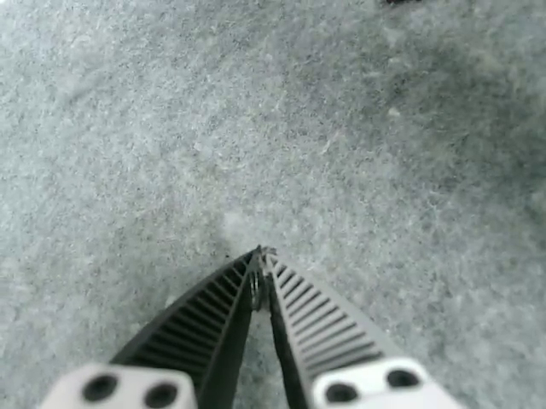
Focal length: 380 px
Can you tell how far the spot at pixel (448, 22) is from the camera in centimeters?
The spot at pixel (448, 22) sits about 17.3 cm away.
If you measured from the camera, how much farther would the spot at pixel (92, 292) be than the spot at pixel (424, 90) in centimeters?
Looks like 3.8 cm.
Tell me the distance from the viewpoint to the spot at pixel (132, 280). (Unit: centimeters)
About 19.7 cm from the camera.
Next, the distance between the spot at pixel (132, 280) and the spot at pixel (424, 90). (Unit: centimeters)
They're about 16.6 cm apart.
Between the spot at pixel (299, 359) and the spot at pixel (219, 218), how much farther out is the latter in centimeters?
Around 10.3 cm deeper.
how far away is the spot at pixel (97, 73) from the camera in this shot
(Unit: centimeters)
I'd estimate 26.1 cm.
